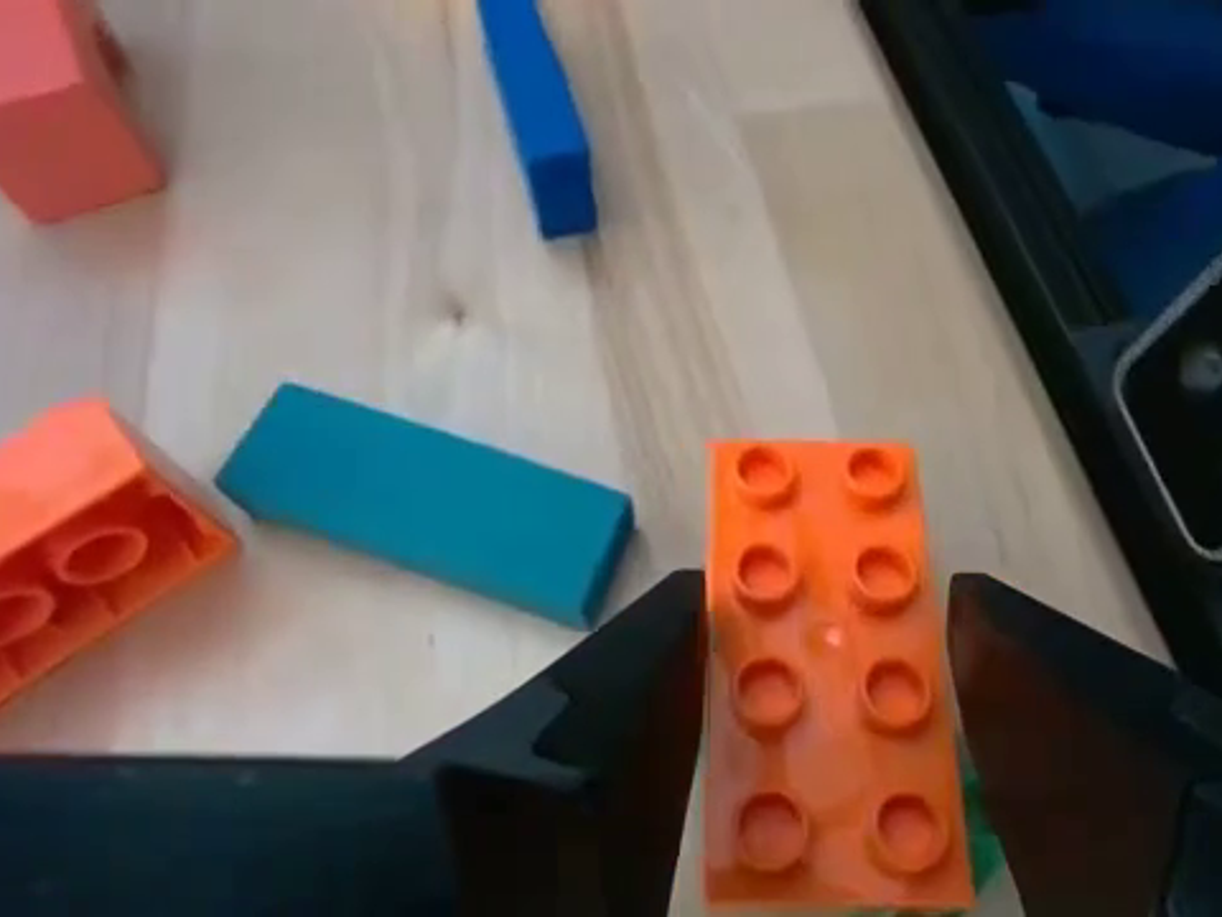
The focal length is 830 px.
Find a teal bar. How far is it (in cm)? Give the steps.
Location: (423, 500)
Edges: (244, 437), (614, 565)
Size in the image = √((614 − 244)² + (565 − 437)²) = 392 px
Physical size ≈ 7.3 cm
Distance from the camera = focal length × physical size / size in the image = 830 × 7.3 / 392 = 15.5 cm
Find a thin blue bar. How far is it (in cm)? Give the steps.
Location: (533, 115)
Edges: (509, 124), (575, 105)
Size in the image = √((575 − 509)² + (124 − 105)²) = 69 px
Physical size ≈ 1.5 cm
Distance from the camera = focal length × physical size / size in the image = 830 × 1.5 / 69 = 18.0 cm
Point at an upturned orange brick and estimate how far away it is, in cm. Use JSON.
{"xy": [34, 566], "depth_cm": 12.7}
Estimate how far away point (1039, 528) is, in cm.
16.8
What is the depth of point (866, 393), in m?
0.181
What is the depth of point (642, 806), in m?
0.070
